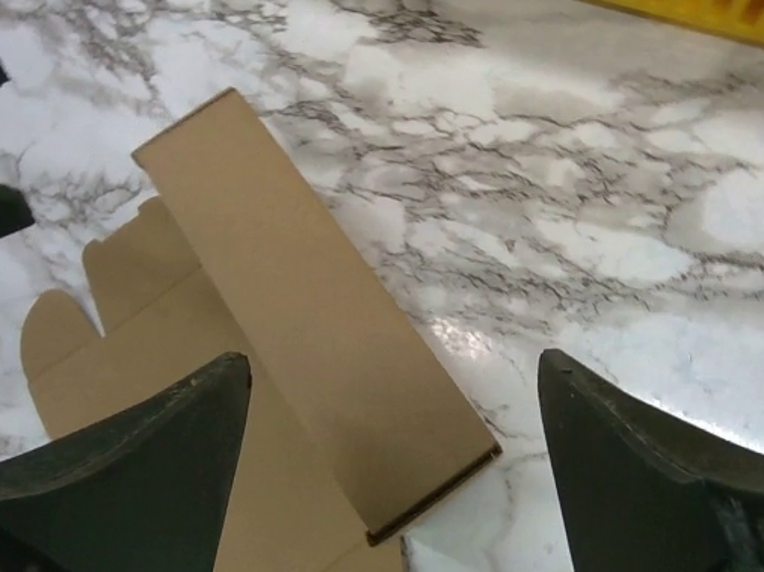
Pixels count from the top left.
If the gripper moves 200 mm in the direction it points, is it still short of the brown cardboard paper box near [237, 261], or not?
Nope
Is the gripper to the left of the brown cardboard paper box near [237, 261] in the image?
Nope
